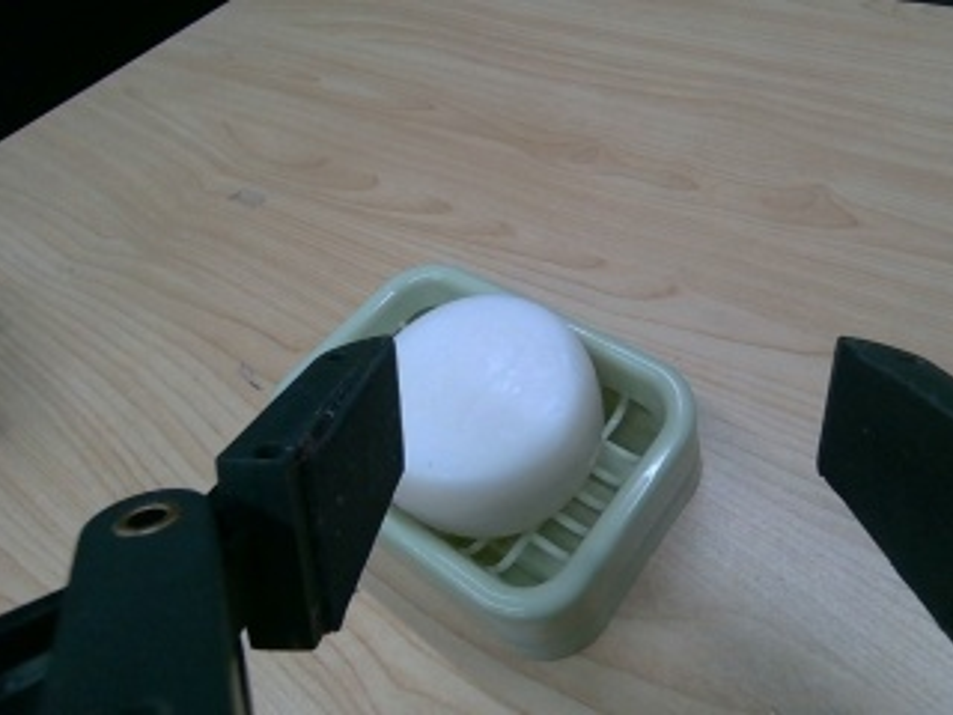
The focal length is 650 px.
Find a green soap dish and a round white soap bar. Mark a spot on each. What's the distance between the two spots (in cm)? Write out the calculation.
Green soap dish: at (540, 582), depth ≈ 16.9 cm
Round white soap bar: at (495, 373), depth ≈ 17.0 cm
Difference in the image plane ≈ 5.6 cm
Depth difference = 17.0 − 16.9 = 0.1 cm
Distance = √(difference in the image plane² + depth difference²) = √(5.6² + 0.1²) = 5.6 cm
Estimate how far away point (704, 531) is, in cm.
18.9
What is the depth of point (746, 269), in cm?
24.8
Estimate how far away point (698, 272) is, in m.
0.251
